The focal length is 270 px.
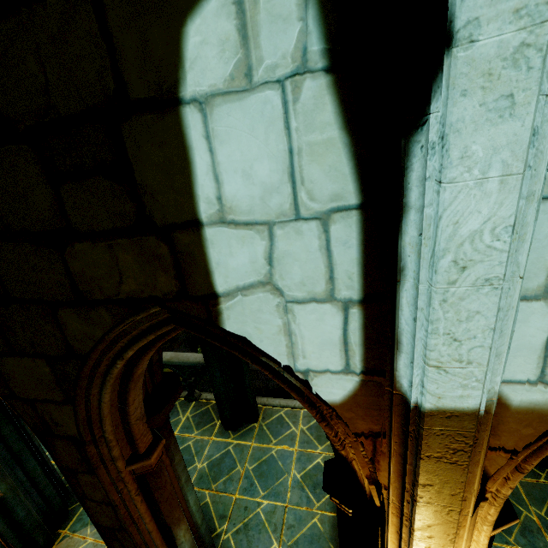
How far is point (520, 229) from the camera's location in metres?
1.03

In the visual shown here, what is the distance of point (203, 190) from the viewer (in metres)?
1.28

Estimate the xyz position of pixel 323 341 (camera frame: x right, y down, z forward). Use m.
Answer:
(0.26, 0.36, 1.45)

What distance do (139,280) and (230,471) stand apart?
5.47 metres

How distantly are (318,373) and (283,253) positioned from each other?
726 millimetres

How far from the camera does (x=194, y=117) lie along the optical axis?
1.17 m

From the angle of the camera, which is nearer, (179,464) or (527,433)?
(527,433)

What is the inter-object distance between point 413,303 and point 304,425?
19.5 feet

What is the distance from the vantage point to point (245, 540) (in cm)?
438

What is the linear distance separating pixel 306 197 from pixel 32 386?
8.79 ft

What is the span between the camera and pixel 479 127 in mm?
850

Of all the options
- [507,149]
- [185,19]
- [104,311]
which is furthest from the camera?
[104,311]

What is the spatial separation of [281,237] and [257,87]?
0.61 m

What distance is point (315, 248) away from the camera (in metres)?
1.26

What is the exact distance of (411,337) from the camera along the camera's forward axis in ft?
4.16

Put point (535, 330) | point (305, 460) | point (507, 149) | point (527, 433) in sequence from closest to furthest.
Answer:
point (507, 149), point (535, 330), point (527, 433), point (305, 460)

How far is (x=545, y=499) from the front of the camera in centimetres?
438

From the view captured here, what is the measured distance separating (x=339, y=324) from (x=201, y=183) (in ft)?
3.14

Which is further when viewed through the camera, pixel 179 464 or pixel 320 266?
pixel 179 464

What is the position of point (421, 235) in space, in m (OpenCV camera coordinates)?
(0.57, -0.15, 1.06)

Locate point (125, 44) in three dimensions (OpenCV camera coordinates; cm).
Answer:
(-60, -93, 111)

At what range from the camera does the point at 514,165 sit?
87cm
